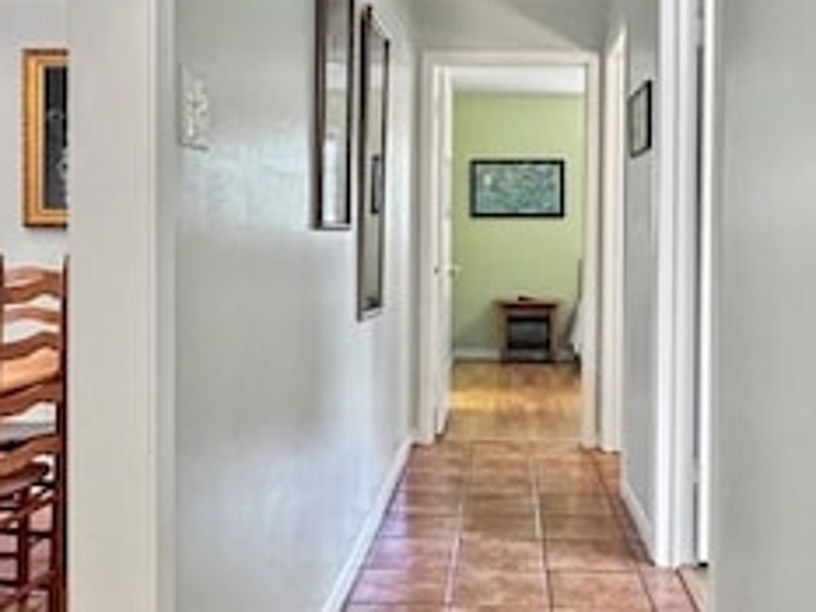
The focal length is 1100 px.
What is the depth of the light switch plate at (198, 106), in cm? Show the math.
Endpoints: (195, 71), (195, 151)
True size ≈ 12.3 cm
Size in the image = 151 - 71 = 80 px
Depth = focal length * true size / size in the image = 1100 * 12.3 / 80 = 169.1 cm
